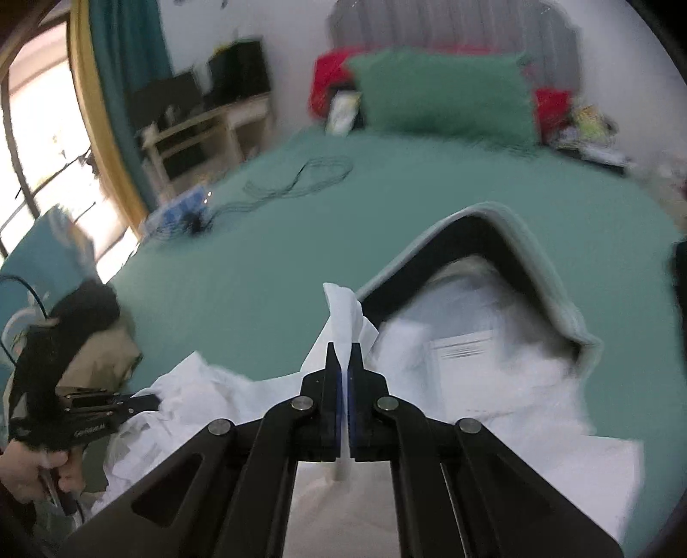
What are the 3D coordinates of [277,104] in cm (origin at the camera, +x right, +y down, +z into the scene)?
(-45.2, -129.0, 153.0)

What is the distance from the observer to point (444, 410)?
0.178m

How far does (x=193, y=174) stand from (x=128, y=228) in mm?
558

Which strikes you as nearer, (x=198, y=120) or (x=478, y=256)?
(x=478, y=256)

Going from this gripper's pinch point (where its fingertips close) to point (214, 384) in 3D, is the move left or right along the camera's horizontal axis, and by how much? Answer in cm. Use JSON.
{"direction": "left", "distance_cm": 11.6}

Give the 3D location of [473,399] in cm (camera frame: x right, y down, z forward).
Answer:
(10.6, 9.2, 17.8)

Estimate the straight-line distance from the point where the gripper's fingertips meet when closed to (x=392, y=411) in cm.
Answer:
5.7

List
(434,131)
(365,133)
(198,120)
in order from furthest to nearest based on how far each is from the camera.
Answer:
1. (198,120)
2. (365,133)
3. (434,131)

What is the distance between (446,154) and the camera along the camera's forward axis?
62.0 cm

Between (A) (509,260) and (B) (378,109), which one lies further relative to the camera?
(B) (378,109)

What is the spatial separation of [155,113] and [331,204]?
60.42 inches

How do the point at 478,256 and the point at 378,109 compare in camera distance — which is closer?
the point at 478,256

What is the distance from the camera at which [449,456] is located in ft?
0.202

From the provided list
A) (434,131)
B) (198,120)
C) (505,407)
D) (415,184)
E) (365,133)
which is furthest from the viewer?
(198,120)

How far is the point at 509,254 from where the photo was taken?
220 millimetres

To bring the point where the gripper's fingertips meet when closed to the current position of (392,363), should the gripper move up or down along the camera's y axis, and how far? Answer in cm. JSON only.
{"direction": "down", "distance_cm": 3.1}

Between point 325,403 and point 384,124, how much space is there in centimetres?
101.8

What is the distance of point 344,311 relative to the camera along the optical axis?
0.431 ft

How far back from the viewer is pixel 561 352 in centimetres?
17.6

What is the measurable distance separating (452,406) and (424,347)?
61 millimetres

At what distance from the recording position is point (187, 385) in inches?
8.31

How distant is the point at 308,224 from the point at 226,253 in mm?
155

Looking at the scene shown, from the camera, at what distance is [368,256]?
1.166 feet

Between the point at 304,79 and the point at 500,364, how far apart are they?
1.875 metres

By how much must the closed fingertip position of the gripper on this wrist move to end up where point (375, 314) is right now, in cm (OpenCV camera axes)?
(3.2, -0.9, 11.5)

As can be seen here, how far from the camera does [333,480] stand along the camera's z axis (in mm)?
153

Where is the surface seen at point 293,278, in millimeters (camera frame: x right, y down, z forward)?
(-63, -9, 351)
